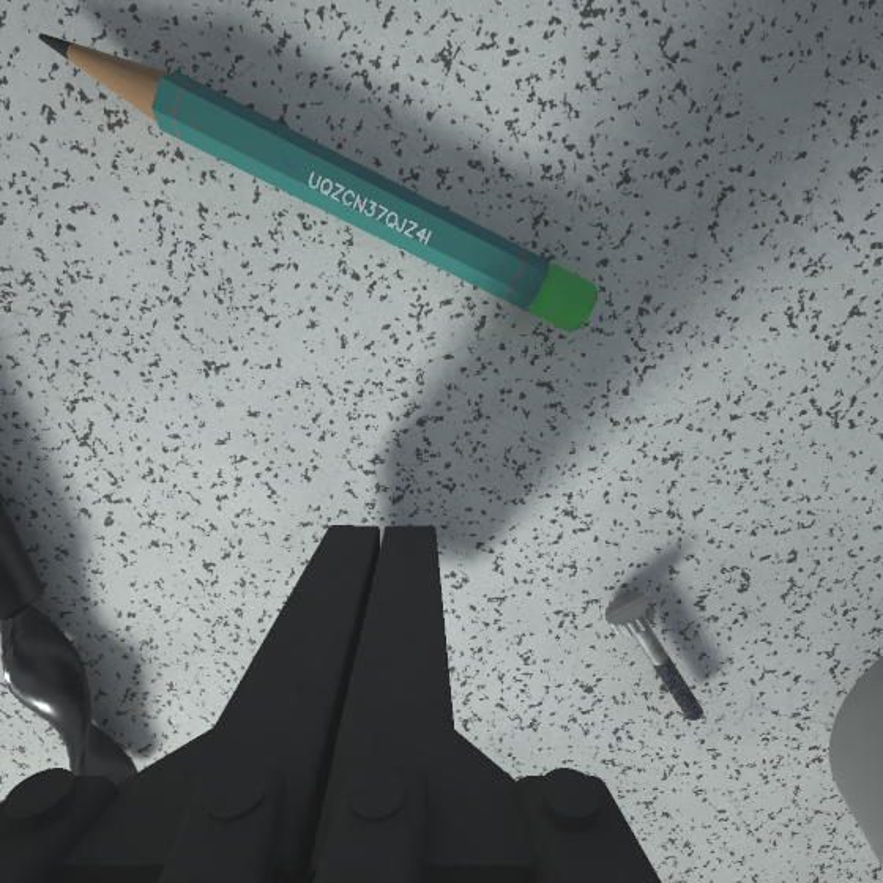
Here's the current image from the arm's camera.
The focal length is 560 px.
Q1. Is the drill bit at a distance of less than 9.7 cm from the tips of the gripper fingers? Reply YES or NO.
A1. YES

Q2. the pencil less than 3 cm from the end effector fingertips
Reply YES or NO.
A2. NO

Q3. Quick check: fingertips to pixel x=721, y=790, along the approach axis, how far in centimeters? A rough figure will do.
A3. 1

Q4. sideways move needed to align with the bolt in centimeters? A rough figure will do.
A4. 5 to the right

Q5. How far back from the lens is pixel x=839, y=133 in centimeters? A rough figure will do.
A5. 9

